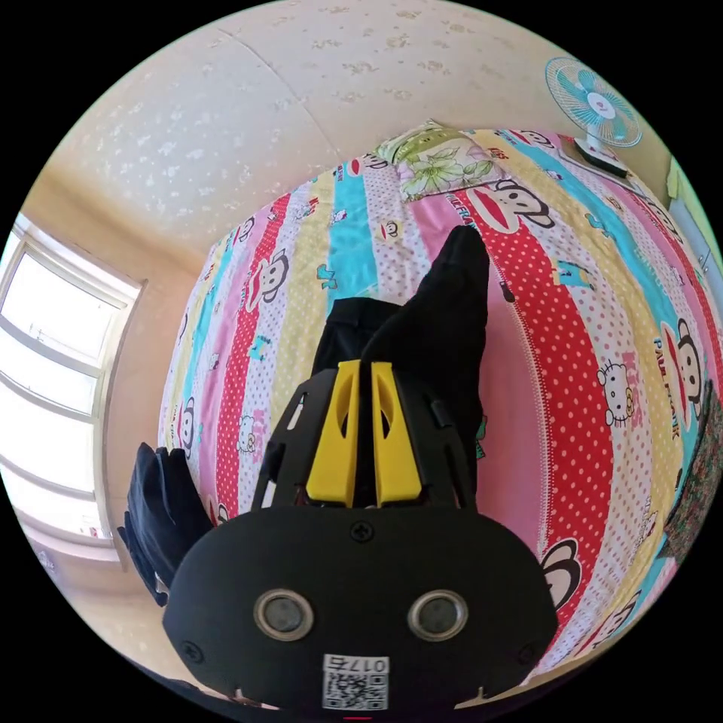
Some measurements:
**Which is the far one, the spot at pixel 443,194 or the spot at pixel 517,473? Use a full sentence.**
Of the spot at pixel 443,194 and the spot at pixel 517,473, the one with the larger depth is the spot at pixel 443,194.

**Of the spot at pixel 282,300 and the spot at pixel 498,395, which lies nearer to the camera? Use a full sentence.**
Between the spot at pixel 282,300 and the spot at pixel 498,395, the one closer to the camera is the spot at pixel 498,395.

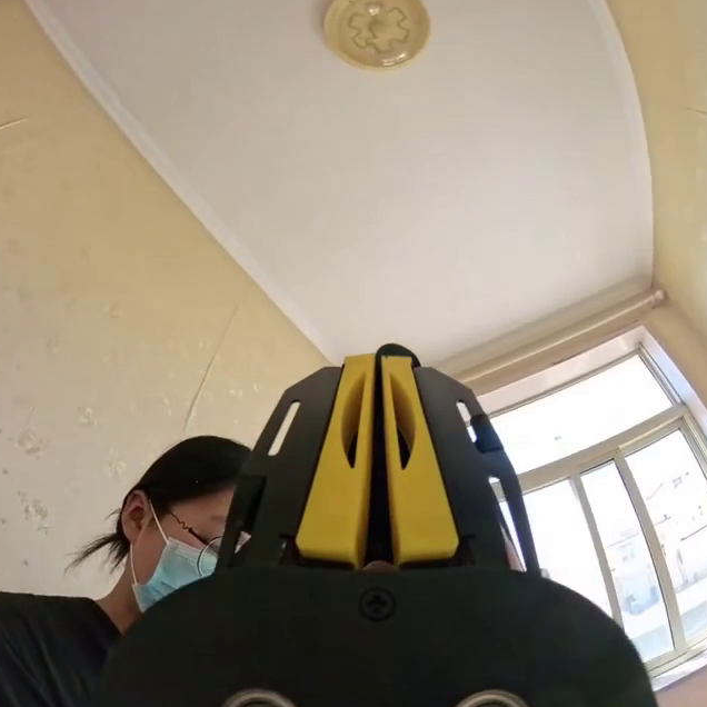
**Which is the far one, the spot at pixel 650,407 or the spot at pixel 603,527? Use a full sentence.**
Of the spot at pixel 650,407 and the spot at pixel 603,527, the one with the larger depth is the spot at pixel 650,407.

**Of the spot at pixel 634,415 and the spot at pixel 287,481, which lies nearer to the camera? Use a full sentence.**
Between the spot at pixel 634,415 and the spot at pixel 287,481, the one closer to the camera is the spot at pixel 287,481.

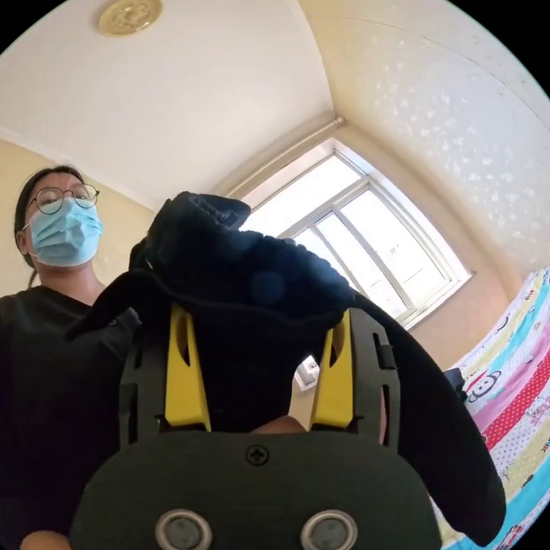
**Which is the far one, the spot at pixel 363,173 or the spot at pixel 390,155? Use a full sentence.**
Of the spot at pixel 363,173 and the spot at pixel 390,155, the one with the larger depth is the spot at pixel 363,173.

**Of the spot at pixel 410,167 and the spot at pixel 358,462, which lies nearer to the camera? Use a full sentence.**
Between the spot at pixel 410,167 and the spot at pixel 358,462, the one closer to the camera is the spot at pixel 358,462.

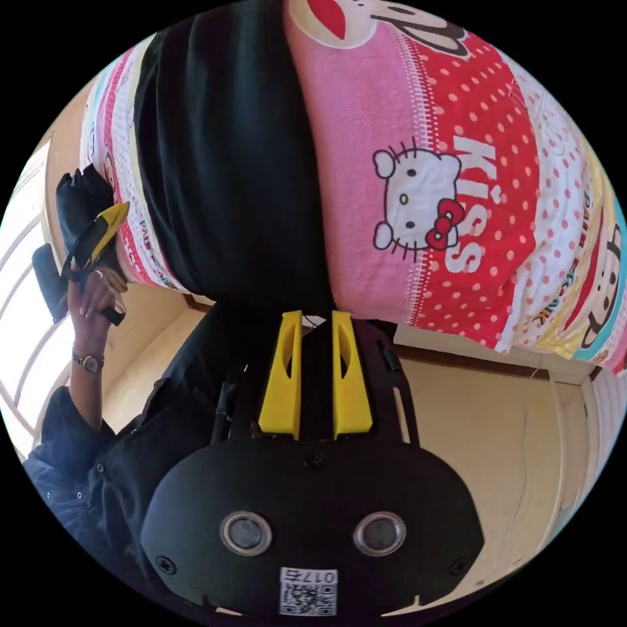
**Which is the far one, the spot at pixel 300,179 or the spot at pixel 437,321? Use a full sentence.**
Of the spot at pixel 300,179 and the spot at pixel 437,321, the one with the larger depth is the spot at pixel 437,321.

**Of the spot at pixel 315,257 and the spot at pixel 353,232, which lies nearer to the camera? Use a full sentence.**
Between the spot at pixel 315,257 and the spot at pixel 353,232, the one closer to the camera is the spot at pixel 353,232.

